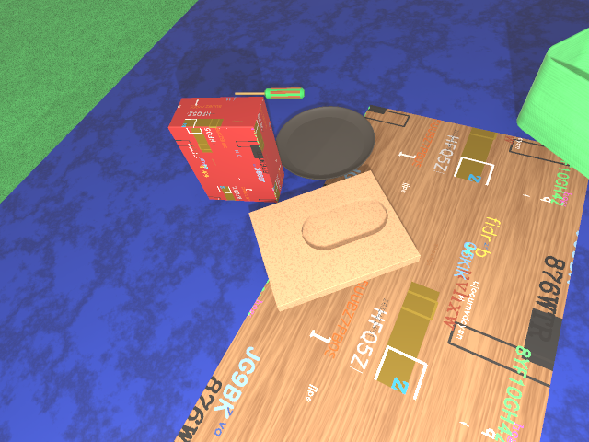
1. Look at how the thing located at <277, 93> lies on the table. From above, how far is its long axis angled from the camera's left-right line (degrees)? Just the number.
10
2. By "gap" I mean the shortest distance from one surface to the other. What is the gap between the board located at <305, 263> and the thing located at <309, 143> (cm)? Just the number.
1
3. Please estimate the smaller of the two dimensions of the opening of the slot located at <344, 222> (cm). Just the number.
5
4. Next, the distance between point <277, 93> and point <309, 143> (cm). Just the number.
11
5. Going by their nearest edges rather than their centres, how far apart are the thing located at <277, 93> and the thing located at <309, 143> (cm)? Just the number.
4
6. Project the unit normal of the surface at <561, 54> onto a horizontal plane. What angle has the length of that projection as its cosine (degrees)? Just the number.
0
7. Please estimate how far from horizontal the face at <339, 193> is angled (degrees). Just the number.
0
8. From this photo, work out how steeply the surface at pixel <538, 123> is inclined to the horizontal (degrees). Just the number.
90
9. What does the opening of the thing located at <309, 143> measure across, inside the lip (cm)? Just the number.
13
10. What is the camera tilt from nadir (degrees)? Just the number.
34
